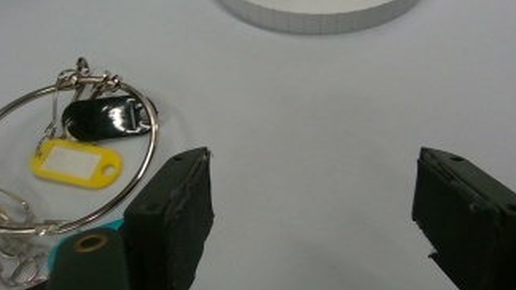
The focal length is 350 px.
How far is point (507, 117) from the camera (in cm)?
18.5
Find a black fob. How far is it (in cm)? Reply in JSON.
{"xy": [99, 117], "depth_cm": 18.3}
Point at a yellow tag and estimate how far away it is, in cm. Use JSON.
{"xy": [78, 161], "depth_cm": 17.8}
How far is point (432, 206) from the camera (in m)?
0.09
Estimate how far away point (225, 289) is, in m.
0.15
